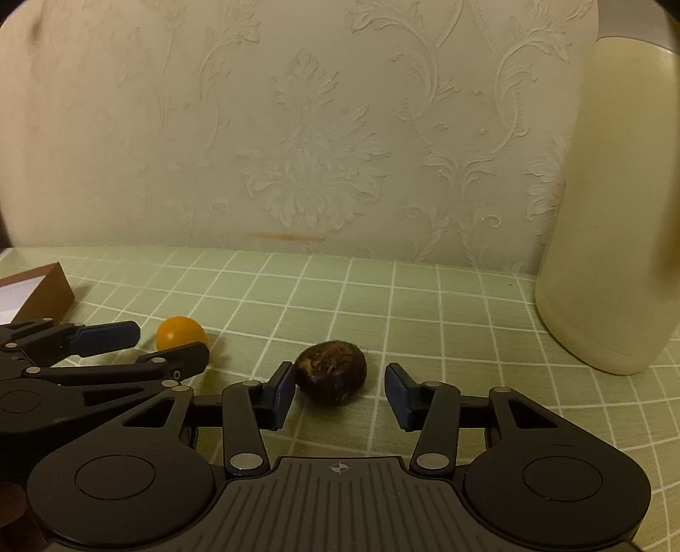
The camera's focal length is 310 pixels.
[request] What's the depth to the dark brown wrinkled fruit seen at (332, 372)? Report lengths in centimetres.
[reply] 15.5 centimeters.
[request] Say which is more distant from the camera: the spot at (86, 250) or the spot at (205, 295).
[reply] The spot at (86, 250).
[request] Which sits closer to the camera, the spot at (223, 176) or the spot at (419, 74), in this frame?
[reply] The spot at (419, 74).
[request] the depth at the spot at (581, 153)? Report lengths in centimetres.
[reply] 14.6 centimeters.
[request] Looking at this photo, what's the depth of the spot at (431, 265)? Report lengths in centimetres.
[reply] 27.4 centimeters.
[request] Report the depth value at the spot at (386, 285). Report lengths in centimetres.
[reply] 25.1 centimeters.
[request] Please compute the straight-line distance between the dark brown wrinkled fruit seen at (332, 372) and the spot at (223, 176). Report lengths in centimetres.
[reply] 23.4 centimeters.
